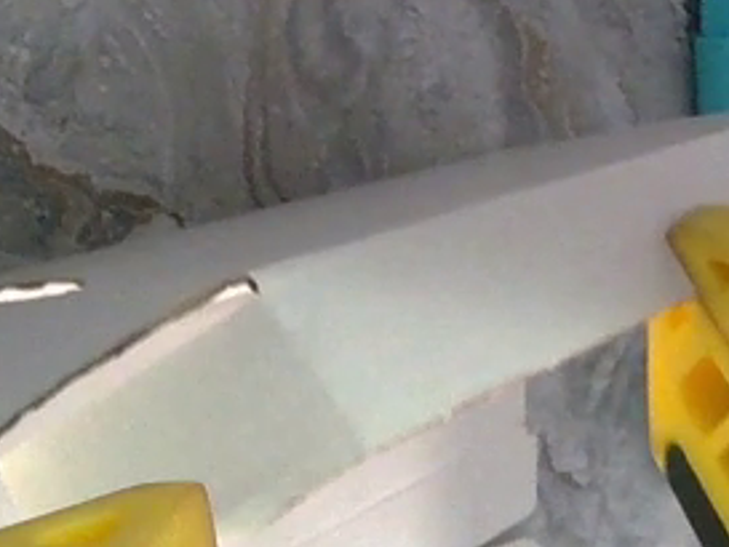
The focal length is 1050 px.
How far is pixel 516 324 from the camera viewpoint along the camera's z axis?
150 mm

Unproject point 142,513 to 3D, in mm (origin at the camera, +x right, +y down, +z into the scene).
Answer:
(-17, 19, 87)

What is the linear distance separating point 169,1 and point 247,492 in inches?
7.52

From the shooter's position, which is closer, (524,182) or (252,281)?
(252,281)

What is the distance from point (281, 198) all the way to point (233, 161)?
2.1cm

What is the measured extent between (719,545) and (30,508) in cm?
10.7

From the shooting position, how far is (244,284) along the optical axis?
0.133 m

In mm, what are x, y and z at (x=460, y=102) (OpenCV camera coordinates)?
(33, -58, 352)

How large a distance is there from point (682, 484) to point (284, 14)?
0.610ft

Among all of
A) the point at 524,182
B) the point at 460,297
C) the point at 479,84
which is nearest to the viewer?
the point at 460,297

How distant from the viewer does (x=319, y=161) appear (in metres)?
0.324

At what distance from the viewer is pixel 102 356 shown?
12.5 cm

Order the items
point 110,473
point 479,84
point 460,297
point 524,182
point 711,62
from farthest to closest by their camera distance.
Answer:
1. point 711,62
2. point 479,84
3. point 524,182
4. point 460,297
5. point 110,473

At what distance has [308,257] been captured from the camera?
13.9 centimetres

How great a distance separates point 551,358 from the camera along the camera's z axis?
0.150 meters

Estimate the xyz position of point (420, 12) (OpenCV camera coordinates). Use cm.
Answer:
(1.8, -8.5, 33.3)

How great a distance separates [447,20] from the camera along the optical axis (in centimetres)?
34.0

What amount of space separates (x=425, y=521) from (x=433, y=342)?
24.7cm

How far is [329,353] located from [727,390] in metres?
0.076

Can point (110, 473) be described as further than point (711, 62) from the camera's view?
No

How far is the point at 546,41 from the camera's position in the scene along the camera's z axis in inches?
14.53

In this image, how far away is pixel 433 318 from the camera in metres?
0.143

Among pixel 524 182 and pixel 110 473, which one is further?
pixel 524 182
